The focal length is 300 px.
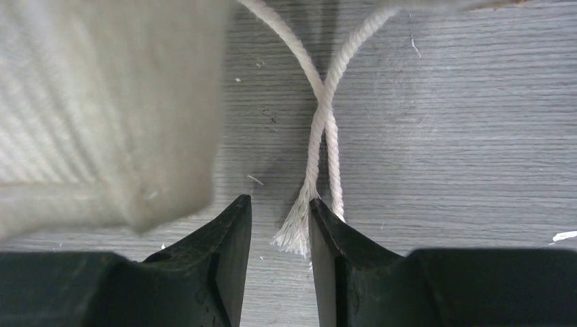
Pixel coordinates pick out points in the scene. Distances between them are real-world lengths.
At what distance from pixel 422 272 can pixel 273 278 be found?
0.157 m

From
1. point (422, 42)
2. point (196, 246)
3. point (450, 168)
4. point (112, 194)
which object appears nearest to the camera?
point (196, 246)

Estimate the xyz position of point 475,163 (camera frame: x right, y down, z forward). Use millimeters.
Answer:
(90, -2, 138)

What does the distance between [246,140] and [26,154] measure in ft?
0.413

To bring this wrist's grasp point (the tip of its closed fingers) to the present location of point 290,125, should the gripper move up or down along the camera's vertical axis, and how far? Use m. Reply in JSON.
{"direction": "up", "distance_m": 0.038}

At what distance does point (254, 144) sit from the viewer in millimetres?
145

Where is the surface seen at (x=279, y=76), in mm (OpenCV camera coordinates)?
(-3, -40, 131)

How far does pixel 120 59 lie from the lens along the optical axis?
0.442ft

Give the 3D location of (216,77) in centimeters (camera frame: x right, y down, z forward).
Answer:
(-3.1, -4.1, 13.4)

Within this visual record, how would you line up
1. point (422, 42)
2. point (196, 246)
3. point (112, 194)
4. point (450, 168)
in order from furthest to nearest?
point (112, 194) > point (450, 168) > point (422, 42) > point (196, 246)

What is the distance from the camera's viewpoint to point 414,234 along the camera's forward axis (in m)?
0.157

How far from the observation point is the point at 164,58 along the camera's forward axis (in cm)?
13.3

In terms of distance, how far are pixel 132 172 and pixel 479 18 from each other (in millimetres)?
176

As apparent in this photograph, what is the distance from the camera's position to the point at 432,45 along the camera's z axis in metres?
0.120

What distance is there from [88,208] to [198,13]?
5.08 inches

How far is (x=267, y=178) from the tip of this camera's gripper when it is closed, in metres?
0.014

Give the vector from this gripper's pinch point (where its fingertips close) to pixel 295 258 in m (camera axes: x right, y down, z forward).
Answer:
(0.009, 0.035, 0.022)

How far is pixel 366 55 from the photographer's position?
0.407ft

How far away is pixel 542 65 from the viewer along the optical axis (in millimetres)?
119

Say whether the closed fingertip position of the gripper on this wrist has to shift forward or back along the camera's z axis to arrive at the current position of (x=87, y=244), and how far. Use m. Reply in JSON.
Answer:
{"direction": "forward", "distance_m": 0.035}

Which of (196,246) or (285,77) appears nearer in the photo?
(196,246)

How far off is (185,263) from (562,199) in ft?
0.569

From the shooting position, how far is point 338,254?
0.076 metres

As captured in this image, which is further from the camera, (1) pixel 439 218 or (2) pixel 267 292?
(2) pixel 267 292

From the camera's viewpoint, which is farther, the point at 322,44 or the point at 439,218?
the point at 439,218

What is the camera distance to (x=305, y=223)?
16.1 cm

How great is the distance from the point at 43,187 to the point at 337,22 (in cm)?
18.4
